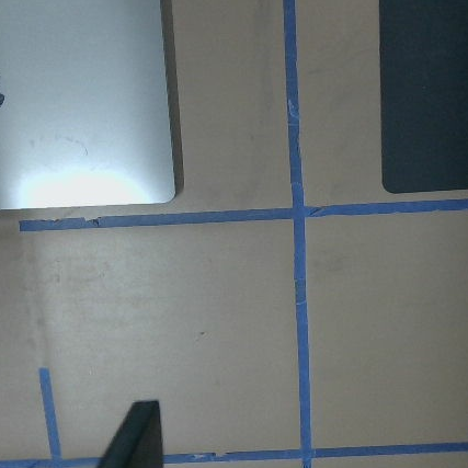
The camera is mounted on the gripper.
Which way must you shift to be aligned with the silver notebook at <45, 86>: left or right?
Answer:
Left!
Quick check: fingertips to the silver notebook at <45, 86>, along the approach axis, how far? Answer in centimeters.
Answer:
28.2 cm.
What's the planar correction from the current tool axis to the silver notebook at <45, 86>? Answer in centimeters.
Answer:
Left: 20.4 cm; up: 14.4 cm.
